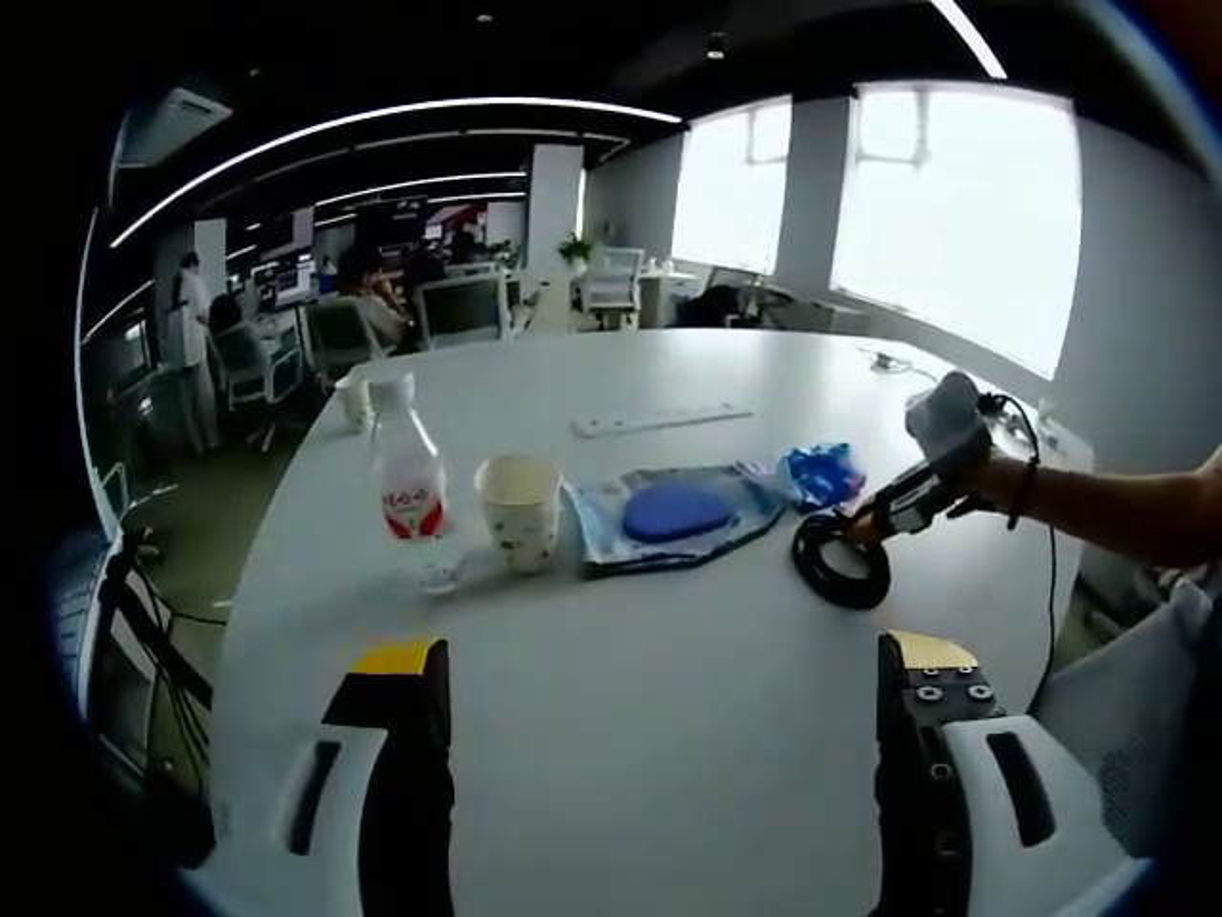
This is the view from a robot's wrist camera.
how big is the paper cup lengthwise
Answer:
3.8in.
Could you tell me how far apart the blue-pad pouch at [671, 516] and the paper cup at [520, 509] really are?
Answer:
6.2in.
Find which of the blue-pad pouch and the paper cup lies farther from the camera.
Answer:
The blue-pad pouch.
